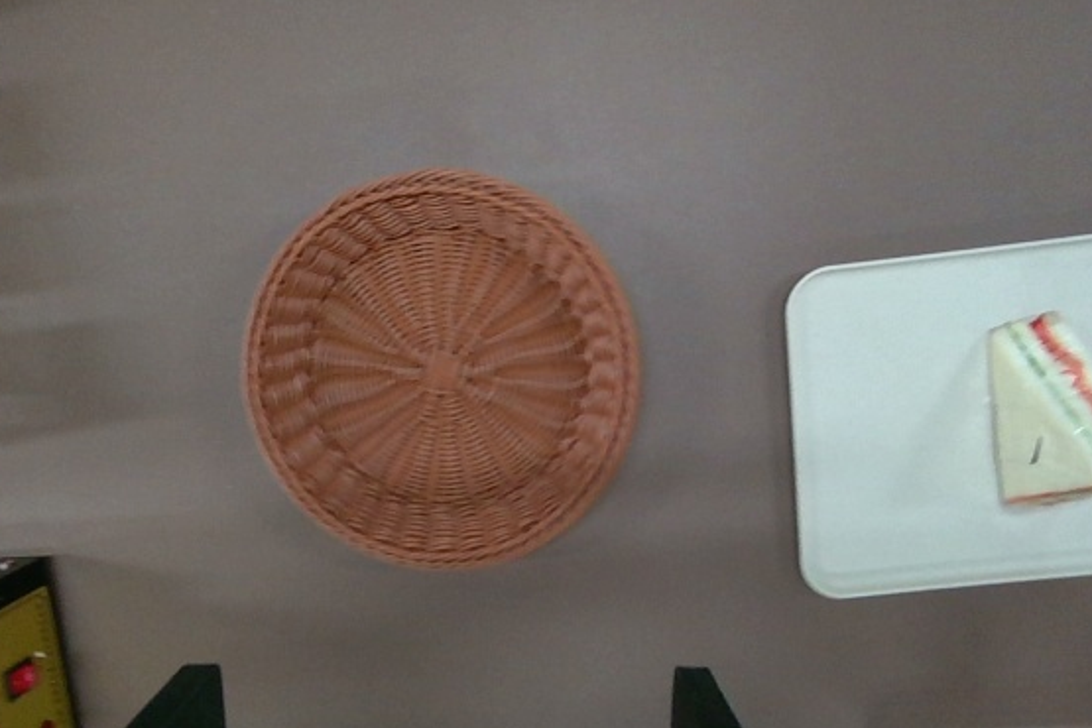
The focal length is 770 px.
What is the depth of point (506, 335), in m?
0.593
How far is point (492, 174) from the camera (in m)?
0.583
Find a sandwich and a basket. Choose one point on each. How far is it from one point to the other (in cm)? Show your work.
Sandwich: at (1055, 410), depth ≈ 58.7 cm
Basket: at (443, 368), depth ≈ 60.2 cm
Gap across the image ≈ 47.6 cm
Depth gap = 60.2 − 58.7 = 1.5 cm
Total distance = √(gap across the image² + depth gap²) = √(47.6² + 1.5²) = 47.6 cm
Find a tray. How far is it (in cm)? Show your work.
Location: (880, 443)
Opposite edges: (954, 252), (983, 583)
Apparent size = √((983 − 954)² + (583 − 252)²) = 332 px
Physical size ≈ 26.6 cm
Distance = focal length × physical size / apparent size = 770 × 26.6 / 332 = 61.7 cm
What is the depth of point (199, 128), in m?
0.590
